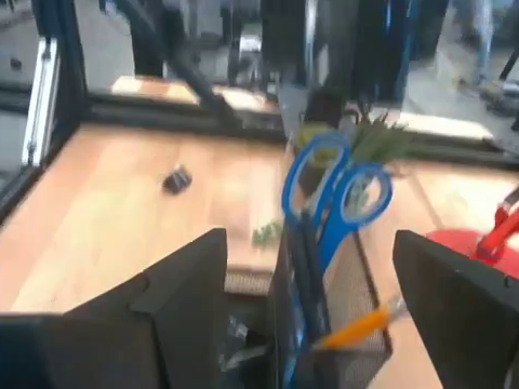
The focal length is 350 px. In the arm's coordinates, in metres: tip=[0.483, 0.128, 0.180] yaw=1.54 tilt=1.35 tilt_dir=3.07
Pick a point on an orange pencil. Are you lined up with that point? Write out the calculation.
Orange pencil: at (373, 322)
Spot straight below the gripper: below the picture
Offset right in the picture ≈ 0.039 m
Offset up in the picture ≈ 0.014 m
Picture right, in the arm's axes = (cos(yaw), sin(yaw)) = (cos(1.54), sin(1.54)) = (0.031, 1.000)
Picture up, in the arm's axes = (-sin(yaw), cos(yaw)) = (-1.000, 0.031)
Move = offset right · picture right + offset up · picture up = 0.039 · (0.031, 1.000) + 0.014 · (-1.000, 0.031) = (-0.013, 0.039) m
Goal = tip + move = (0.483, 0.128) + (-0.013, 0.039) = (0.470, 0.167) m
Length of the move = √((-0.013)² + 0.039²) = 0.041 m
Lined up (within 0.02 m)? 0.041 ≥ 0.02, so no
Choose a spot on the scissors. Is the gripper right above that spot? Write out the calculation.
Scissors: at (342, 174)
Spot straight below the gripper: below the picture
Offset right in the picture ≈ 0.046 m
Offset up in the picture ≈ 0.142 m
Picture right, in the arm's axes = (cos(yaw), sin(yaw)) = (cos(1.54), sin(1.54)) = (0.031, 1.000)
Picture up, in the arm's axes = (-sin(yaw), cos(yaw)) = (-1.000, 0.031)
Move = offset right · picture right + offset up · picture up = 0.046 · (0.031, 1.000) + 0.142 · (-1.000, 0.031) = (-0.141, 0.050) m
Goal = tip + move = (0.483, 0.128) + (-0.141, 0.050) = (0.342, 0.178) m
Length of the move = √((-0.141)² + 0.050²) = 0.150 m
Lined up (within 0.02 m)? 0.150 ≥ 0.02, so no
